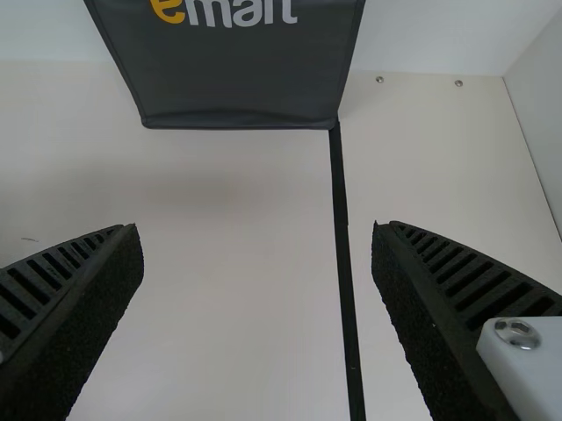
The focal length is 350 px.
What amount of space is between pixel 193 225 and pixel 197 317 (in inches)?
4.73

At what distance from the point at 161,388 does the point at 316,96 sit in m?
0.412

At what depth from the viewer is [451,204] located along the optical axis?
0.495 meters

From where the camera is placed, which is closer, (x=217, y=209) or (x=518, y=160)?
(x=217, y=209)

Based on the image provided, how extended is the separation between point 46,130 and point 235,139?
0.287 metres

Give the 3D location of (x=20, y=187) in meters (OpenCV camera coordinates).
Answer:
(-0.363, -0.032, 0.474)

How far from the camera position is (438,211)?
0.489 m

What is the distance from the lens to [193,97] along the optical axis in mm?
469

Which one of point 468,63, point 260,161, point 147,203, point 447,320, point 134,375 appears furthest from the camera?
point 468,63

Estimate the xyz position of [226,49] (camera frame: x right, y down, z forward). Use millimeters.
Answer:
(-63, -183, 391)

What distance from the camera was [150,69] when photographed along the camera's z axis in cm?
42.7

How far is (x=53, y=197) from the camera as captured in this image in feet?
1.540

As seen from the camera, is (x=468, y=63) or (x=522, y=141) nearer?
(x=522, y=141)

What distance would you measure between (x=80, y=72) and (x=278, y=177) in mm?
384

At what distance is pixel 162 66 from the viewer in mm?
420

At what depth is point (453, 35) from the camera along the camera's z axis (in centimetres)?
53.8

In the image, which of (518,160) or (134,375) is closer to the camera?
(134,375)

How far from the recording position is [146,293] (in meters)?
0.420

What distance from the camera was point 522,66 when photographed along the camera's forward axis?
0.564m

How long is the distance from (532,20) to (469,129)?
17.7 cm

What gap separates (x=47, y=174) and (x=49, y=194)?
0.034 m

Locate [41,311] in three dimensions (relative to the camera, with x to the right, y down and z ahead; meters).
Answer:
(-0.051, 0.022, 0.073)

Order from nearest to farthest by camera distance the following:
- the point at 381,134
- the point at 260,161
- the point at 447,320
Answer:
the point at 447,320
the point at 260,161
the point at 381,134
